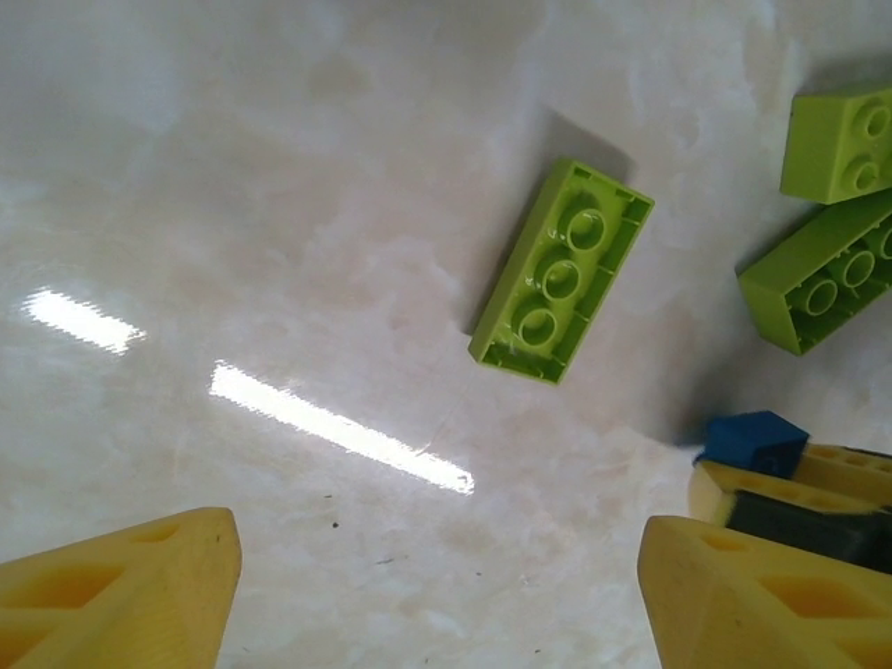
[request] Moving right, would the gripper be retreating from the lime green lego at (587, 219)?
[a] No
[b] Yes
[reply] a
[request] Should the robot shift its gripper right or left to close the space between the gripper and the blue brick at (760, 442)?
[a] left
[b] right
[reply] b
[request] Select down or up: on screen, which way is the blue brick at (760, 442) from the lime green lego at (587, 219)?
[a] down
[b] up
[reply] a
